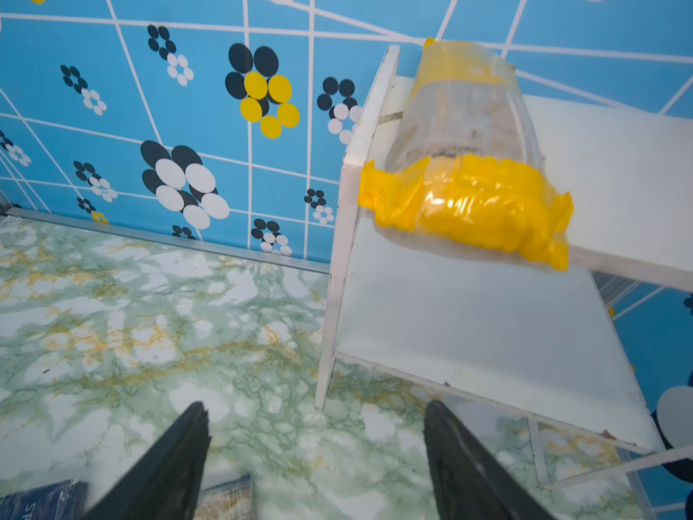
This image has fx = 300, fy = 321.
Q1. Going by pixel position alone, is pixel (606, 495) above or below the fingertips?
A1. below

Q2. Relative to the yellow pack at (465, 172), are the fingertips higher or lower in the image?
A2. lower

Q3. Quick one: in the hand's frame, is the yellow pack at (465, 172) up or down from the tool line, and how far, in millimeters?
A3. 59 millimetres up

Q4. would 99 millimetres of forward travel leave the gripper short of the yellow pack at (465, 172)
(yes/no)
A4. no

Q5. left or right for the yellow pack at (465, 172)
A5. right

